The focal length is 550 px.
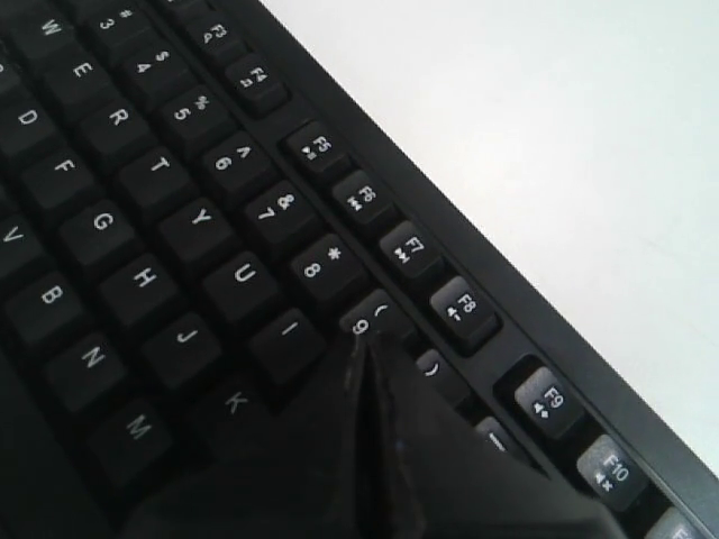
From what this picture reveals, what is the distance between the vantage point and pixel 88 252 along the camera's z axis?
137 millimetres

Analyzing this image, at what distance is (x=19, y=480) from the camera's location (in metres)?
0.118

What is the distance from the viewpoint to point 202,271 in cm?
13.8

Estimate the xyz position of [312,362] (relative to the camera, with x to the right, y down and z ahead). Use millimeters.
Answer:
(-11, 27, 130)

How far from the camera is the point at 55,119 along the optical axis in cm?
15.3

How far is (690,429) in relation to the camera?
15.2 centimetres

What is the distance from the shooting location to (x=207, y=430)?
0.405 feet

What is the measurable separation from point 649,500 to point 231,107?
5.65 inches

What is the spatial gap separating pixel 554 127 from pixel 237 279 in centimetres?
12.0

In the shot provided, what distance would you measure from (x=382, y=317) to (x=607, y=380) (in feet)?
0.186

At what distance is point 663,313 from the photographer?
0.165m

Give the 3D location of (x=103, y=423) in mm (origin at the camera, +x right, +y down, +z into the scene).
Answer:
(-56, 39, 123)

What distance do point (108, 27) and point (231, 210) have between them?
2.71 inches

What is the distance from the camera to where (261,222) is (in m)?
0.142

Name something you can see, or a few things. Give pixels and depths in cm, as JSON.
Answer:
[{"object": "keyboard", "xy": [170, 225], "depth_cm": 14.0}]

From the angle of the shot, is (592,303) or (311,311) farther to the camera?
(592,303)

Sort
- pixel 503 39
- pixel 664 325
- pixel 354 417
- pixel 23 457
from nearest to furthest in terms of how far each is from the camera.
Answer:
pixel 354 417, pixel 23 457, pixel 664 325, pixel 503 39

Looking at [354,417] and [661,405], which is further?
[661,405]
